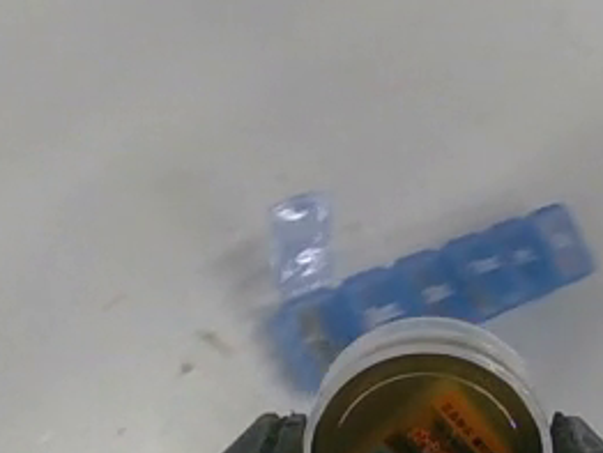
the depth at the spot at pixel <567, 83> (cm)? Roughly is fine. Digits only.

51

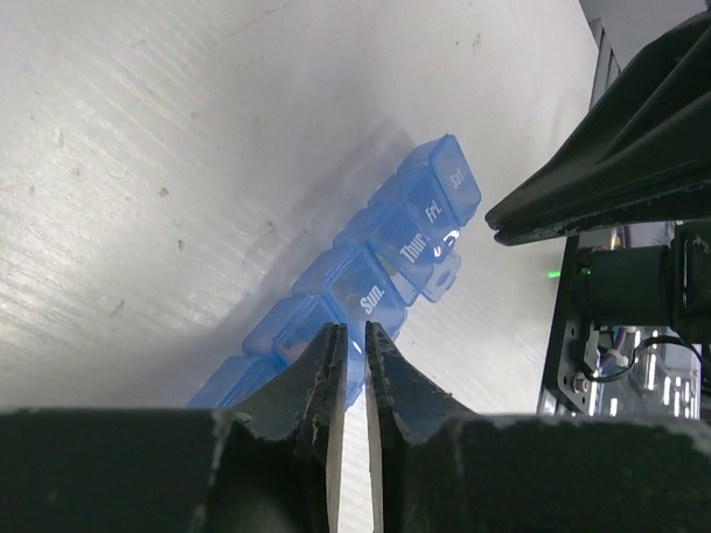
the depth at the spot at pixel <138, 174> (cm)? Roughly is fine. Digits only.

14

